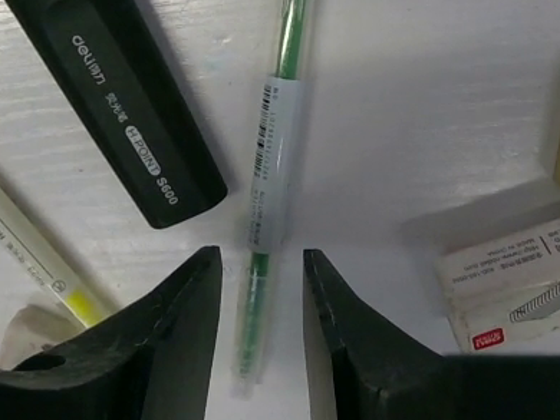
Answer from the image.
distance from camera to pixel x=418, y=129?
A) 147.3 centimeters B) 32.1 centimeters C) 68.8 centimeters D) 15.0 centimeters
D
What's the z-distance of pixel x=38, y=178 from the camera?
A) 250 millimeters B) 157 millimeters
B
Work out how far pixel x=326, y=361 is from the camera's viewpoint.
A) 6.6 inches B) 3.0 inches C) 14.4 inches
B
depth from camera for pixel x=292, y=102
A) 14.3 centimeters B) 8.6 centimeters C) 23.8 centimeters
A
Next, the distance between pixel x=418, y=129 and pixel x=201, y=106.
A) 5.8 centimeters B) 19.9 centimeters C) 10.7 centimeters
A
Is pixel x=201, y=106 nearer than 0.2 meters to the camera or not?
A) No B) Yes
B
